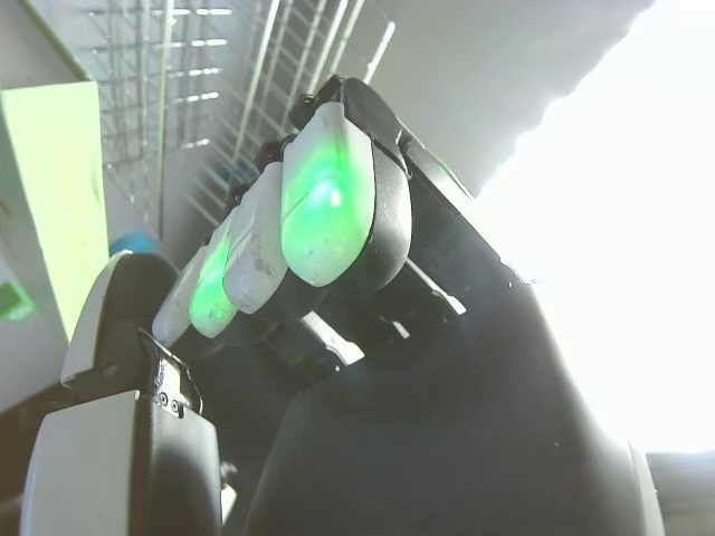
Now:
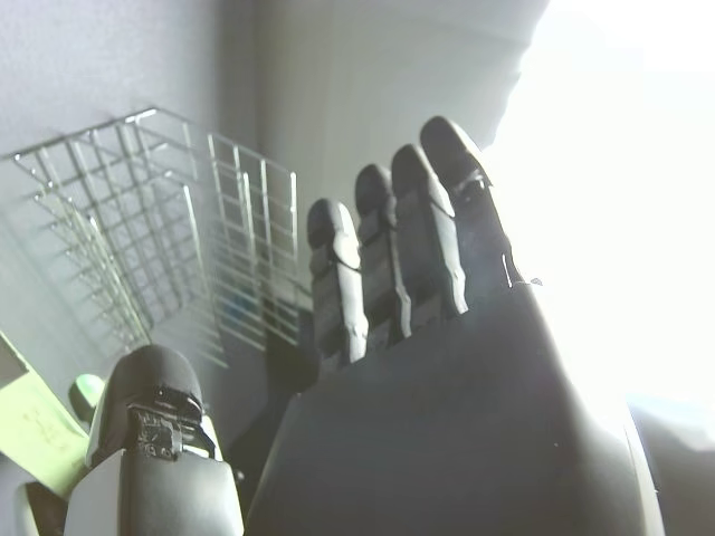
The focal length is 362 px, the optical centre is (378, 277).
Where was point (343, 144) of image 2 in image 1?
[408, 56]
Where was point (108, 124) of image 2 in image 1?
out of view
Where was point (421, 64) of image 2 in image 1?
out of view
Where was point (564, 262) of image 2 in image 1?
[574, 250]
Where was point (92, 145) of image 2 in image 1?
out of view
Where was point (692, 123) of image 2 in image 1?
out of view
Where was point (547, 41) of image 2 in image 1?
[657, 19]
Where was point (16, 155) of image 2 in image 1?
out of view
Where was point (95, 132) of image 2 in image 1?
out of view
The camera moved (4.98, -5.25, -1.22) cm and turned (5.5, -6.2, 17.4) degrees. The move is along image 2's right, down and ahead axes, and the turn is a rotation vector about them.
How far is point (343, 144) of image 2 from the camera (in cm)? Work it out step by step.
In image 1: (408, 56)
Lens distortion: small
Without the rotation = (408, 56) rotated by (-5.5, 6.2, -17.4) degrees = (385, 95)
Shift in y = 95 - 144 = -49 px
Pixels from centre = 95 - 277 = -182 px
Depth = (focal length × move down - pixels from centre × move ahead) / shift = (362 × (-5.25) - (-182) × (-1.22)) / (-49) = (-1900.5 - 222.04) / (-49) = -2122.54 / (-49) = 43.3 cm
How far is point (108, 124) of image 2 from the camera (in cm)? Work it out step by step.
In image 1: out of view, so can't triangulate
Depth ≈ 28.3 cm
